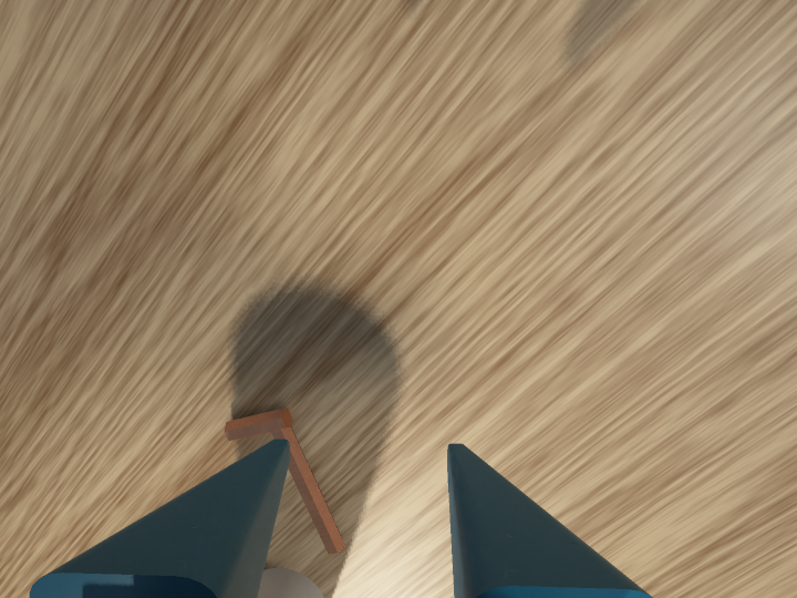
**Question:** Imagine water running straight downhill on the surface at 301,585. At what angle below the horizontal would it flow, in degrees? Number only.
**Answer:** 81

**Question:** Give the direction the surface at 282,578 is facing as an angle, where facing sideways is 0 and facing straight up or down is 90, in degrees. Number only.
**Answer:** 9

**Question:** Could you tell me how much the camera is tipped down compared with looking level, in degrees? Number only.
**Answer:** 66

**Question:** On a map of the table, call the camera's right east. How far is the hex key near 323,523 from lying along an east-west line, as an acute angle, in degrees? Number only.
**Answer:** 69

